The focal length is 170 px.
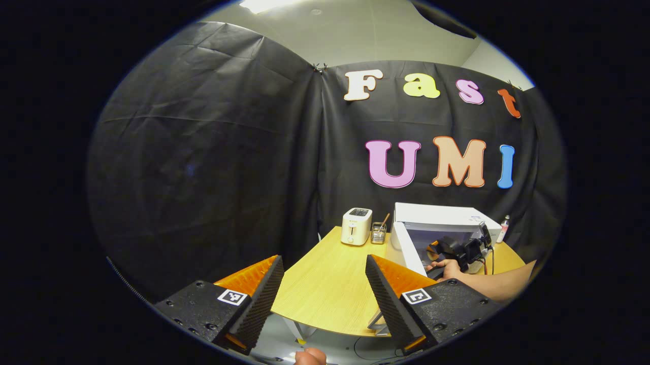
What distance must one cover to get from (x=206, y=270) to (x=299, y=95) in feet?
3.470

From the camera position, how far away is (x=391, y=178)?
80.4cm

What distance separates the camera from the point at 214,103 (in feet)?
1.306

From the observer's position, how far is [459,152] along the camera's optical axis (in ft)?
1.989

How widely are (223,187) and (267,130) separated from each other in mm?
339

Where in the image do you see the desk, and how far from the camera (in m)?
[330,284], 0.417 m

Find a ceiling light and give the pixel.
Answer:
(264, 5)

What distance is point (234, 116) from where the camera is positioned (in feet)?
1.596

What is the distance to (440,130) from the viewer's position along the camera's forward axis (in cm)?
65.2

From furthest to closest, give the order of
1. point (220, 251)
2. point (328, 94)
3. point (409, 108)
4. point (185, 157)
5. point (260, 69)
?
point (328, 94)
point (409, 108)
point (260, 69)
point (220, 251)
point (185, 157)

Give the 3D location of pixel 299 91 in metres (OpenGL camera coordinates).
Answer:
(-0.145, 0.627, -0.798)

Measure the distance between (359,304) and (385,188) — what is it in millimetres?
656

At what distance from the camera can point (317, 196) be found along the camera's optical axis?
0.954 metres

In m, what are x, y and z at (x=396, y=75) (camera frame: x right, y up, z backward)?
(0.465, 0.804, -0.739)

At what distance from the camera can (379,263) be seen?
11.6 cm

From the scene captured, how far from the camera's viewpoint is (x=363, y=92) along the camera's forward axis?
0.854 meters

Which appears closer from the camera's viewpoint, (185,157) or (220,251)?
(185,157)

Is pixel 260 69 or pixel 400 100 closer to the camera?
pixel 260 69

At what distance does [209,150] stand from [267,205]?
0.346 m
